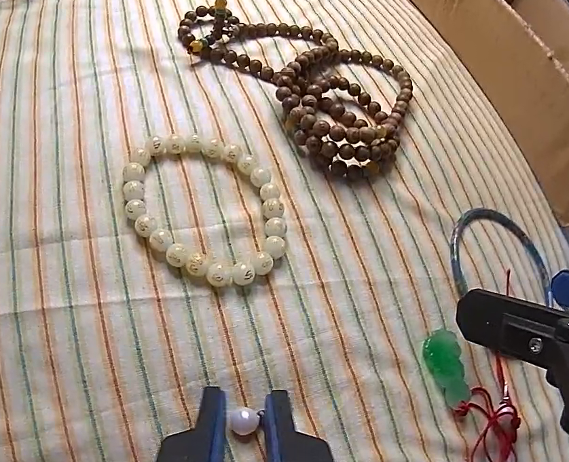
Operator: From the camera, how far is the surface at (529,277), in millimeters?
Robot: 182 mm.
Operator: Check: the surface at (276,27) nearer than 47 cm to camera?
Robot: Yes.
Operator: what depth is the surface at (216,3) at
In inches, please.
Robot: 8.2 in.
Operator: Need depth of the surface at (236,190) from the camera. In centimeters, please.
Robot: 15.5 cm.
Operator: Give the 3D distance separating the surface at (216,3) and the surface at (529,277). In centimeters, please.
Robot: 21.7 cm.
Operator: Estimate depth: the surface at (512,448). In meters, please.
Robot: 0.136 m.
